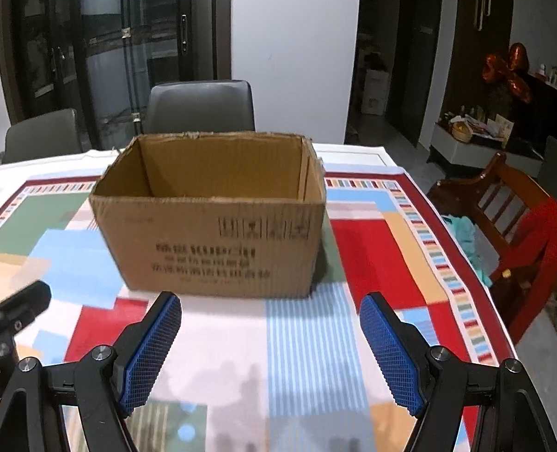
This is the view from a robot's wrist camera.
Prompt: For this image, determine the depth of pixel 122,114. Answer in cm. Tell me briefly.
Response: Seen from the camera, pixel 122,114 lies at a depth of 139.9 centimetres.

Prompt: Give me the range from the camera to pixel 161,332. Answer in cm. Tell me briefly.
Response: The distance between the lens and pixel 161,332 is 9.2 centimetres.

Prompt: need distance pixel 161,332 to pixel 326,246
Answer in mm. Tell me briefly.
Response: The vector from pixel 161,332 to pixel 326,246 has a length of 341 millimetres.

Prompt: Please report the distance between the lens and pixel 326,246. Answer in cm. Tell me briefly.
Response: Pixel 326,246 lies at roughly 41.3 centimetres from the camera.

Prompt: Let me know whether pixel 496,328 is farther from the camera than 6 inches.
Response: Yes.

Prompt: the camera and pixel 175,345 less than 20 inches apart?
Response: Yes.

